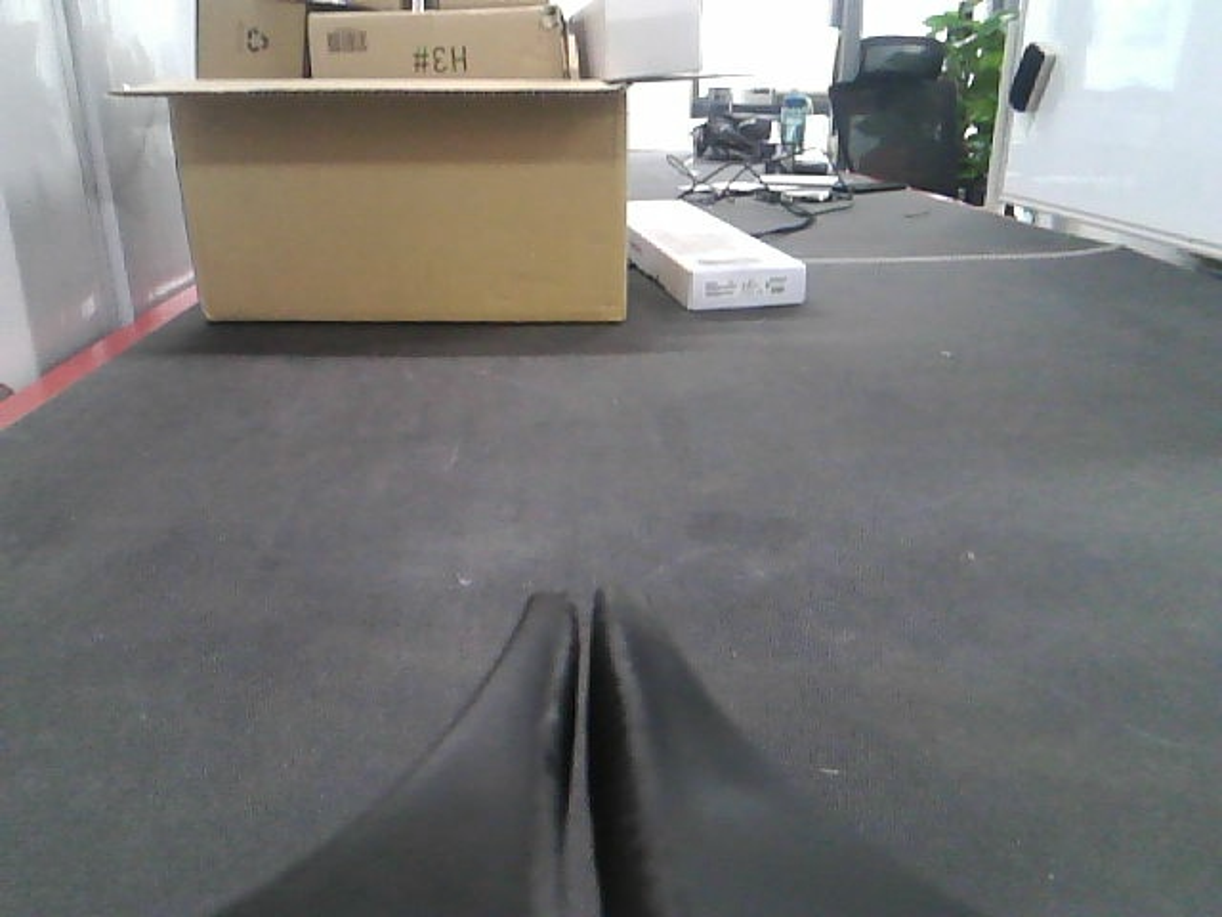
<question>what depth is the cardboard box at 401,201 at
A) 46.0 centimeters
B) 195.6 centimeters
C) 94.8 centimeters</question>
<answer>C</answer>
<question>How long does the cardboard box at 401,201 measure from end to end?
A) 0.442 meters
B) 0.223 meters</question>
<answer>A</answer>
